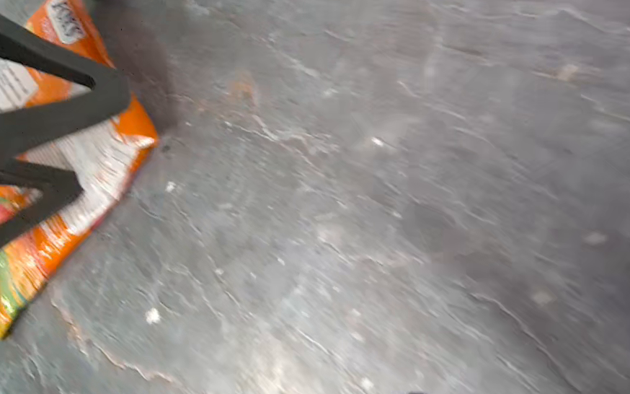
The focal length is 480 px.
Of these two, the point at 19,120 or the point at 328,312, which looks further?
the point at 328,312

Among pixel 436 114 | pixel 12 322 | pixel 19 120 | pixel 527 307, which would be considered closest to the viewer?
pixel 19 120

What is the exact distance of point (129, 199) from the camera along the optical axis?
25.0 centimetres

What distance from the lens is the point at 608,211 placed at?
0.17 m

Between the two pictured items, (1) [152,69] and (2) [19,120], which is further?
(1) [152,69]

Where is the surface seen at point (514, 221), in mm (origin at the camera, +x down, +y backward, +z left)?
(7, -177, -68)

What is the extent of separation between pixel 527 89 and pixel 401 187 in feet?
0.18

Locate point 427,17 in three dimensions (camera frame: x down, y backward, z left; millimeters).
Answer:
(-69, -200, -45)

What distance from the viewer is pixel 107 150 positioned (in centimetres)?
24.4

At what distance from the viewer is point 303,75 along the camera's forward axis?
0.719ft

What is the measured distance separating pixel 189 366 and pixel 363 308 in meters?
0.09

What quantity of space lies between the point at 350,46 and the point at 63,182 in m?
0.16

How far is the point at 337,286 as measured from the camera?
0.651ft

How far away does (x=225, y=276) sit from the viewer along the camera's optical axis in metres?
0.22

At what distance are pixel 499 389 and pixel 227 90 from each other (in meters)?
0.16

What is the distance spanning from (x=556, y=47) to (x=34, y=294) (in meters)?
0.28

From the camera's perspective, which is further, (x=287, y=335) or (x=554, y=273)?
(x=287, y=335)

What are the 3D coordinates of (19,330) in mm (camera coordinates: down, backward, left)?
(70, -268, 171)

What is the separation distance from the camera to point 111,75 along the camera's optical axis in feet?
0.63

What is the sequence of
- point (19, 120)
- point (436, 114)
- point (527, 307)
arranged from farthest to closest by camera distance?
point (436, 114), point (527, 307), point (19, 120)

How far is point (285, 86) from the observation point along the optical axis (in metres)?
0.22

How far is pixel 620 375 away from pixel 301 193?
0.12 m

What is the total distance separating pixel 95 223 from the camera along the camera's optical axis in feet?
0.83
